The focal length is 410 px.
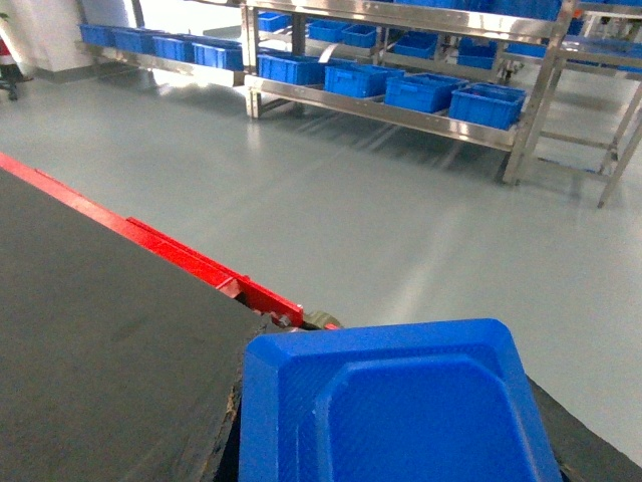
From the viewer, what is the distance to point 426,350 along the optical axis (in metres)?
0.068

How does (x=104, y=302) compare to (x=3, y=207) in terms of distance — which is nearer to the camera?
(x=104, y=302)

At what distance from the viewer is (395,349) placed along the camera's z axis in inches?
2.67

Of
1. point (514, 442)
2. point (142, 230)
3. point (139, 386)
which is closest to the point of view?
point (514, 442)

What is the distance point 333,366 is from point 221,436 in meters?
0.021

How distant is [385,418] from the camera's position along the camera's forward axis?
6.3 cm

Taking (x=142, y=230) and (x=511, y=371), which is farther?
(x=142, y=230)

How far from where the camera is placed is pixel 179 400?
14.29 inches

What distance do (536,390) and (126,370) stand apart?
1.297 ft

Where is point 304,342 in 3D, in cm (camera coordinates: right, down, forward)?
(-0.4, 1.6, 6.9)

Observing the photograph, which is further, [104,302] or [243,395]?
[104,302]

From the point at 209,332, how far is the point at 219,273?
9.9 centimetres

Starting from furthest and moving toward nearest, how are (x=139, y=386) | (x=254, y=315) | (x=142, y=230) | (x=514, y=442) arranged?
(x=142, y=230)
(x=254, y=315)
(x=139, y=386)
(x=514, y=442)

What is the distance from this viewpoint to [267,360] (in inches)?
2.65

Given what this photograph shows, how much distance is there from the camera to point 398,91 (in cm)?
249.5

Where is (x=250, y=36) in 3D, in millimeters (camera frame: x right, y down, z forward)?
(-554, -1497, 2809)

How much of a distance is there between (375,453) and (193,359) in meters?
0.374

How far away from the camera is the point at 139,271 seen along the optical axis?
1.640 ft

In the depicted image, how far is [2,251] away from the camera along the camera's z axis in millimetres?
523

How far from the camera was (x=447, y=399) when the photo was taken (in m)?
0.064

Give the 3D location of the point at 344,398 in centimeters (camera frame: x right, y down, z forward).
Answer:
(0.2, 2.3, 6.2)

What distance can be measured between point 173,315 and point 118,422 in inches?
4.97
